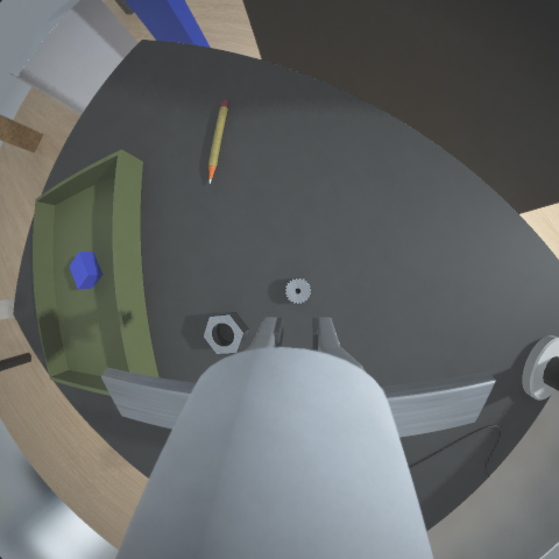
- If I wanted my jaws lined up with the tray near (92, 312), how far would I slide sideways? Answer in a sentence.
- The off-center distance of the tray from the gripper centerline is 299 mm to the left.
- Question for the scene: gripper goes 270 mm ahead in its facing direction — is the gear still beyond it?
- no
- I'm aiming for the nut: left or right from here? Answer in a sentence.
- With the gripper as reference, the nut sits to the left.
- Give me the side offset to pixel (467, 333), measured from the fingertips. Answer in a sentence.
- Seen from the wrist camera, pixel (467, 333) is offset from the fingertips by 183 mm to the right.
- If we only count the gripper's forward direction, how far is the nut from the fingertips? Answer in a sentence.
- Measured along the approach axis, the fingertips are short of the nut by 107 mm.
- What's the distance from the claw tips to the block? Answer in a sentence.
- The Euclidean distance from the gripper fingertips to the block is 301 mm.
